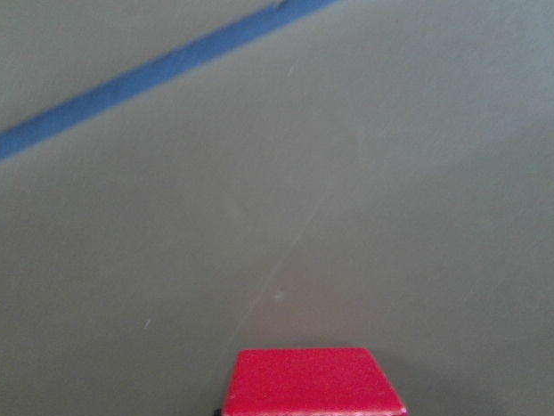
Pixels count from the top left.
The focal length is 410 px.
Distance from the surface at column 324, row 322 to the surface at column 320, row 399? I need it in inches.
2 in
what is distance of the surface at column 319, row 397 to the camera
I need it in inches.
5 in
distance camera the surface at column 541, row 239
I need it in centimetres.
17 cm
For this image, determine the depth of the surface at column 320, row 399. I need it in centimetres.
12 cm
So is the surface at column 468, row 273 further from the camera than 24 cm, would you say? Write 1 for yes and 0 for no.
0
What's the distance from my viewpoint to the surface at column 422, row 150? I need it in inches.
6 in
